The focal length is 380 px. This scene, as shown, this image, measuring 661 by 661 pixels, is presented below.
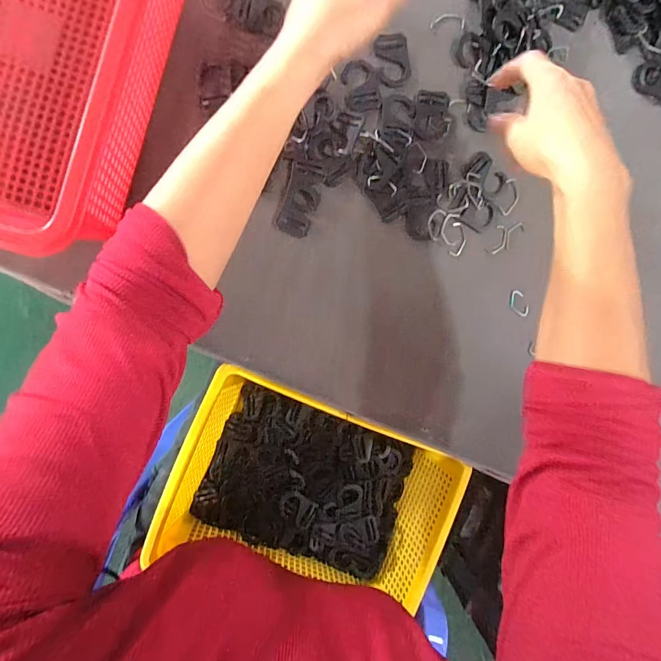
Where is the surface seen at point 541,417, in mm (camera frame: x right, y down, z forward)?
(158, 65, 283)

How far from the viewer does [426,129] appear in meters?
0.394

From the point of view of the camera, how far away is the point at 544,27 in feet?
1.328

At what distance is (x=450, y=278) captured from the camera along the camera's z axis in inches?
15.76

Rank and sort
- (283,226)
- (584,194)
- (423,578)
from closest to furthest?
(584,194)
(283,226)
(423,578)

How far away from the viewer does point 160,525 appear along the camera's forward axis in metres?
0.387

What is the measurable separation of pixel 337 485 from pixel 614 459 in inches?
12.34

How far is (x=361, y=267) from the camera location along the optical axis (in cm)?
38.5

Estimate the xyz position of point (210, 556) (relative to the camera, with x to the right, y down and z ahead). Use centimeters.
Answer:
(-8.1, 15.3, 25.5)

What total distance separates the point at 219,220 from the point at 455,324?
0.260 metres

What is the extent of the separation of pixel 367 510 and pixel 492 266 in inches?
13.09

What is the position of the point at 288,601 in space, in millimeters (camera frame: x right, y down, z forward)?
(-27, 179, 250)

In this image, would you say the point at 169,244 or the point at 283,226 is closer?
the point at 169,244

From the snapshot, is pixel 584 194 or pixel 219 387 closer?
pixel 584 194

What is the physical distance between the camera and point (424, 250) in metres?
0.396

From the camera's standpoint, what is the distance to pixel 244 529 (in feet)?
1.519

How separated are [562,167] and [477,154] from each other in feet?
0.492

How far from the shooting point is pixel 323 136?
378 mm

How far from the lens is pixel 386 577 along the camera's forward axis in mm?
479

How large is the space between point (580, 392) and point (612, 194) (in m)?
0.139

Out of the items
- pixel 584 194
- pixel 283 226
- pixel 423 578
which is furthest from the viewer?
pixel 423 578

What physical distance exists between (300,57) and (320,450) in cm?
40.0
